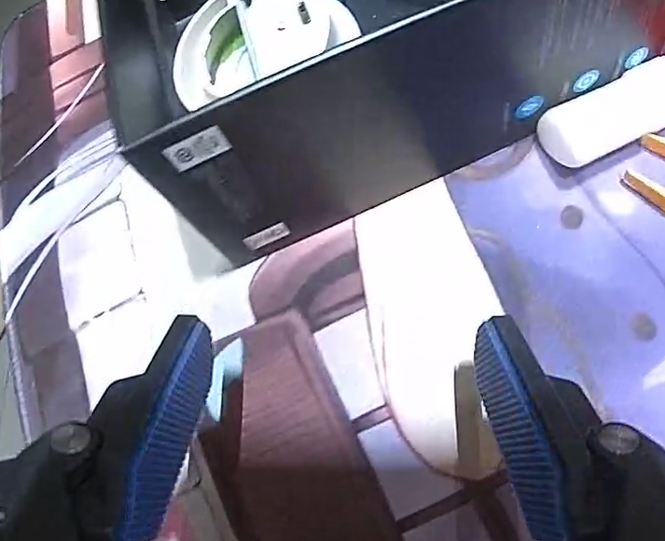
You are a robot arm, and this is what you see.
From the camera, how far is the surface at 193,500?
(A) 37 mm
(B) 324 mm
(C) 158 mm
(D) 77 mm
C

what's the gap in depth from the surface at 207,210 to the surface at 211,303
(A) 16 mm
(B) 75 mm
(C) 35 mm
C

Estimate the distance between the camera and the surface at 303,380.
(A) 163 mm
(B) 255 mm
A

What's the range from the camera to the surface at 320,180?
(A) 100 mm
(B) 67 mm
(C) 45 mm
(D) 148 mm
D

Tell me how far into the scene the surface at 542,357 sits, measured from the camera.
(A) 351 mm
(B) 151 mm
(C) 231 mm
B

Depth estimate for the surface at 426,325, please.
(A) 750 mm
(B) 348 mm
(C) 161 mm
C

